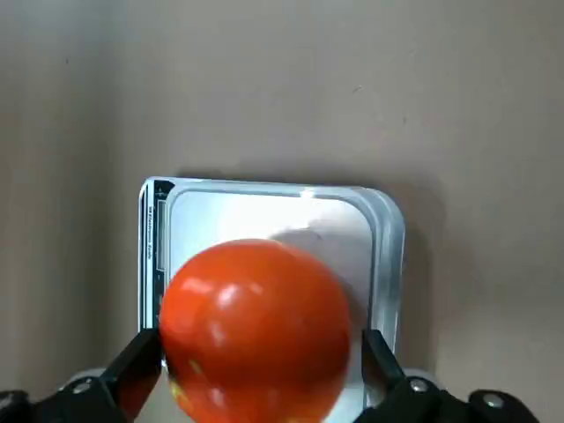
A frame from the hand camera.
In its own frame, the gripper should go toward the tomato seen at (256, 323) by 0.0 in to the left and 0.7 in up.
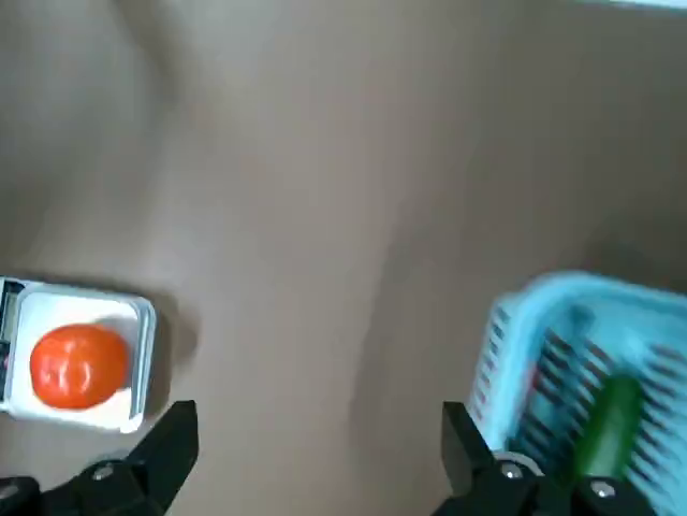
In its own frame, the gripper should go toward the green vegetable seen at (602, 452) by 10.1 in to the right and 6.2 in down.
